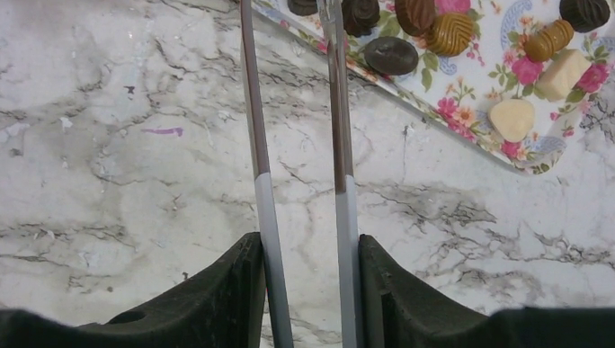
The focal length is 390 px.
Operator: From the camera, how far is the chocolate at x=414, y=6? Answer in inches. A rough figure will do. Tell me briefly.
Robot: Close to 10 in.
Operator: From the camera, how far is the spot at x=225, y=226? Answer in inches. A rough figure will do. Tell me briefly.
Robot: Close to 11 in.
Operator: From the camera, how far is the spot at x=578, y=4? Answer in inches. A rough figure will do. Tell me briefly.
Robot: Close to 11 in.
Operator: From the camera, how far is the spot at x=567, y=88? Answer in inches. A rough figure will do. Tell me briefly.
Robot: Close to 11 in.
Operator: From the camera, how far is the spot at x=315, y=223? Answer in inches. A rough figure will do. Tell me briefly.
Robot: Close to 12 in.
Operator: From the camera, how far is the spot at x=415, y=11? Answer in inches. A rough figure will do. Tell me briefly.
Robot: Close to 10 in.
Operator: Find the distance between the spot at x=487, y=121 and the camera. Answer in inches. A rough figure will do. Tell me briefly.
Robot: 12 in, roughly.
Operator: Tell me if the spot at x=72, y=133 is nearer to the camera than 20 in. (Y/N)
Robot: Y.
